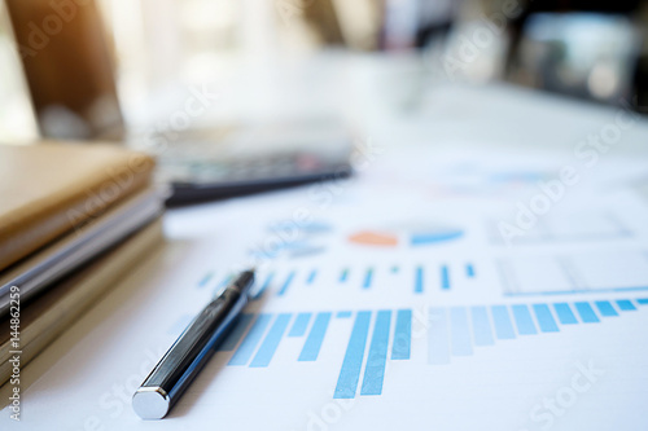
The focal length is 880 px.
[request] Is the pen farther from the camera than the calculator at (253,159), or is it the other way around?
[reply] calculator
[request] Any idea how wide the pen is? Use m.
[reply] 0.014
